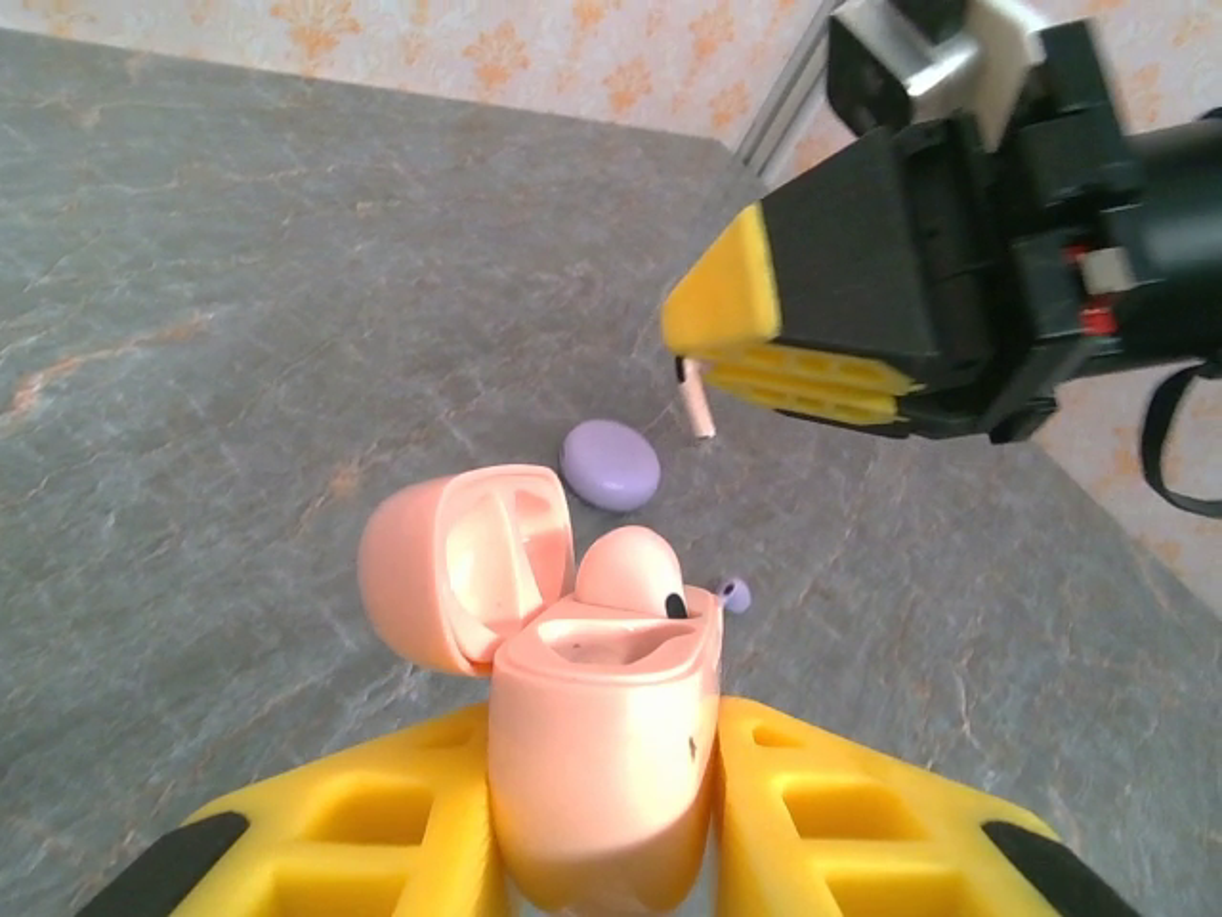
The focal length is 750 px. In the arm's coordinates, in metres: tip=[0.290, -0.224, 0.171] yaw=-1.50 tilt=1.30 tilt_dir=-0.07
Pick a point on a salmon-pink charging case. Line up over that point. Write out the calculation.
Salmon-pink charging case: at (608, 767)
Where the gripper would land: (611, 738)
Gap right in the picture ≈ -0.011 m
Gap up in the picture ≈ -0.015 m
Picture right, in the arm's axes = (cos(yaw), sin(yaw)) = (cos(-1.50), sin(-1.50)) = (0.071, -0.997)
Picture up, in the arm's axes = (-sin(yaw), cos(yaw)) = (0.997, 0.071)
Move = gap right × picture right + gap up × picture up = -0.011 × (0.071, -0.997) + (-0.015) × (0.997, 0.071) = (-0.016, 0.010) m
Goal = tip + move = (0.290, -0.224) + (-0.016, 0.010) = (0.274, -0.214) m
Length of the move = √((-0.016)² + 0.010²) = 0.019 m
Already lined up (within 0.02 m)? 0.019 < 0.02, so yes
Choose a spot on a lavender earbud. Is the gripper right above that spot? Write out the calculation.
Lavender earbud: at (736, 598)
Where the gripper would land: (611, 738)
Gap right in the picture ≈ 0.132 m
Gap up in the picture ≈ 0.160 m
Picture right, in the arm's axes = (cos(yaw), sin(yaw)) = (cos(-1.50), sin(-1.50)) = (0.071, -0.997)
Picture up, in the arm's axes = (-sin(yaw), cos(yaw)) = (0.997, 0.071)
Move = gap right × picture right + gap up × picture up = 0.132 × (0.071, -0.997) + 0.160 × (0.997, 0.071) = (0.169, -0.120) m
Goal = tip + move = (0.290, -0.224) + (0.169, -0.120) = (0.459, -0.344) m
Length of the move = √(0.169² + (-0.120)²) = 0.207 m
Lined up (within 0.02 m)? 0.207 ≥ 0.02, so no
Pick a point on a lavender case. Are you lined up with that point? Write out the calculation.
Lavender case: at (611, 465)
Where the gripper would land: (611, 738)
Gap right in the picture ≈ 0.065 m
Gap up in the picture ≈ 0.208 m
Picture right, in the arm's axes = (cos(yaw), sin(yaw)) = (cos(-1.50), sin(-1.50)) = (0.071, -0.997)
Picture up, in the arm's axes = (-sin(yaw), cos(yaw)) = (0.997, 0.071)
Move = gap right × picture right + gap up × picture up = 0.065 × (0.071, -0.997) + 0.208 × (0.997, 0.071) = (0.212, -0.050) m
Goal = tip + move = (0.290, -0.224) + (0.212, -0.050) = (0.502, -0.274) m
Length of the move = √(0.212² + (-0.050)²) = 0.218 m
Lined up (within 0.02 m)? 0.218 ≥ 0.02, so no
